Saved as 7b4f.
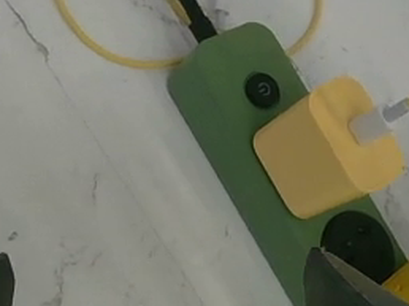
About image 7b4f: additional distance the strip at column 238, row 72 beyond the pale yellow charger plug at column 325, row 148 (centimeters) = 4.8
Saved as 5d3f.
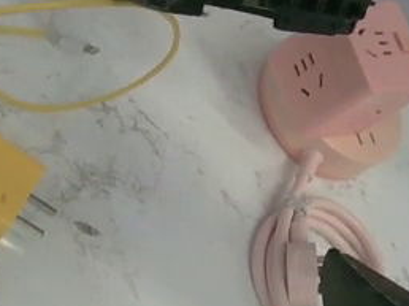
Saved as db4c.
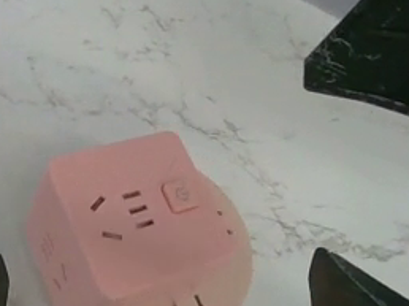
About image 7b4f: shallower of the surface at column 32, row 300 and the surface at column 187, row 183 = surface at column 32, row 300
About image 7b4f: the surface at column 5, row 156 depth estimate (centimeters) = 24.6
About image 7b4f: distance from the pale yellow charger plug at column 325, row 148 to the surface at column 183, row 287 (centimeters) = 8.6
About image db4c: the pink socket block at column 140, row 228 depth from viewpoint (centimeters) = 23.0
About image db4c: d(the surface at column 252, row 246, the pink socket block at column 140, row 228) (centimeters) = 13.6
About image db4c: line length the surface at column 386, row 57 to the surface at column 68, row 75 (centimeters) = 20.6
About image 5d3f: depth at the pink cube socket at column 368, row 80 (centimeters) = 33.5
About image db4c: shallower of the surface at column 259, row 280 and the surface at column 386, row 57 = surface at column 386, row 57
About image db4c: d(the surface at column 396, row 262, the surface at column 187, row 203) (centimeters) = 20.0
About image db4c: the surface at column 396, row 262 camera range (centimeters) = 39.0
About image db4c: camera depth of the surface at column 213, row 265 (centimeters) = 23.9
